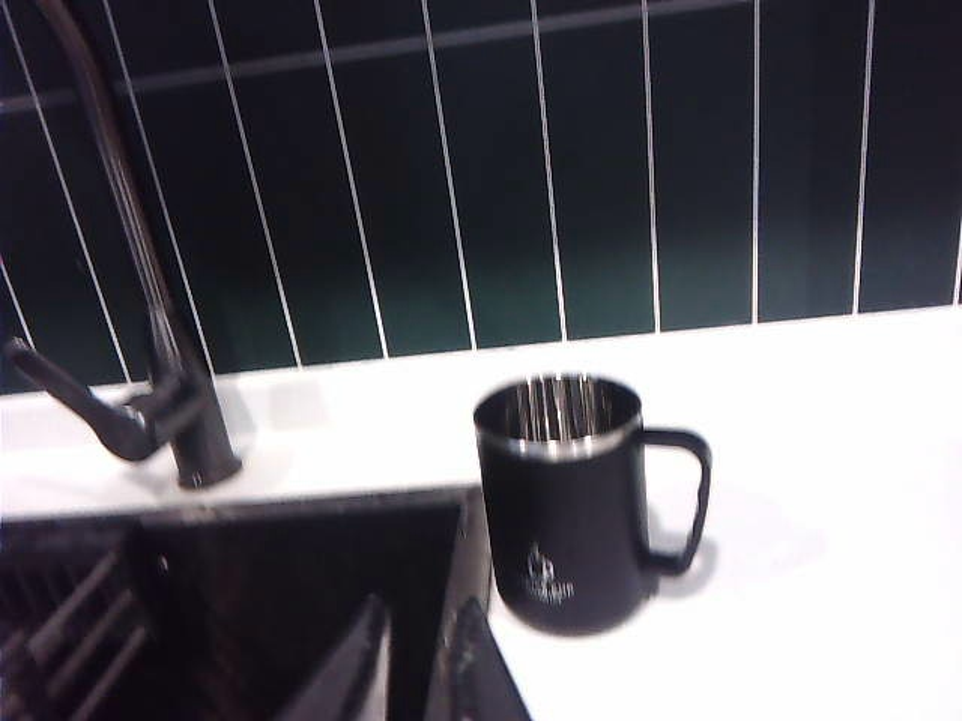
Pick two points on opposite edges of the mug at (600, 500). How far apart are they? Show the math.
True size ≈ 12.6 cm
Opposite edges: (584, 376), (616, 624)
Size in the image = √((616 - 584)² + (624 - 376)²) = 250 px
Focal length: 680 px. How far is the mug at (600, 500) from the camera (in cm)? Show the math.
Distance from the camera = focal length · true size / size in the image = 680 · 12.6 / 250 = 34.3 cm
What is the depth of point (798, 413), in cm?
53.0
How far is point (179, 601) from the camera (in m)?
0.503
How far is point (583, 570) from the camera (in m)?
0.326
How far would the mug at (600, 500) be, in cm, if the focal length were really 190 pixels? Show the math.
Distance from the camera = focal length · true size / size in the image = 190 · 12.6 / 250 = 9.6 cm
